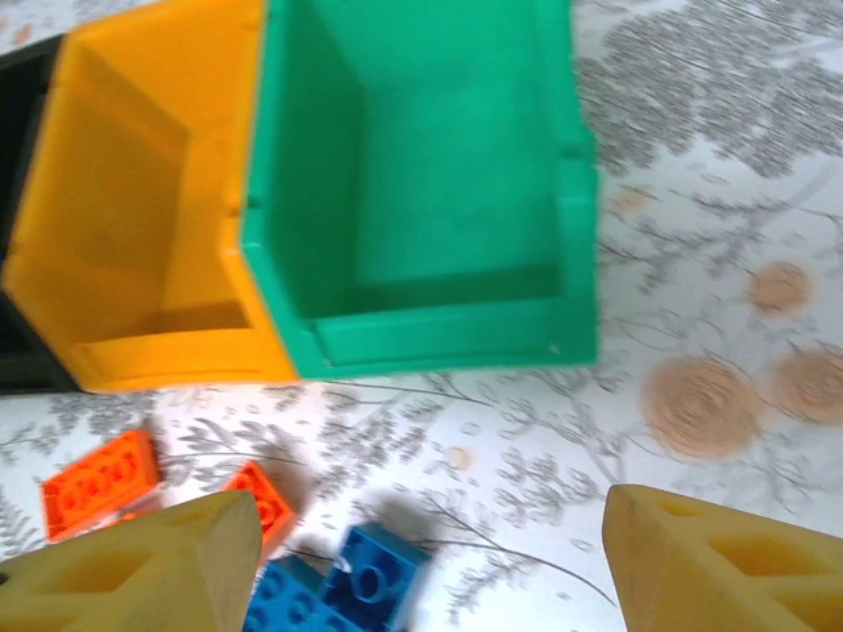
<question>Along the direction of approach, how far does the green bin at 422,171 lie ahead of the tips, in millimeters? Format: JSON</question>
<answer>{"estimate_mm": 196}</answer>
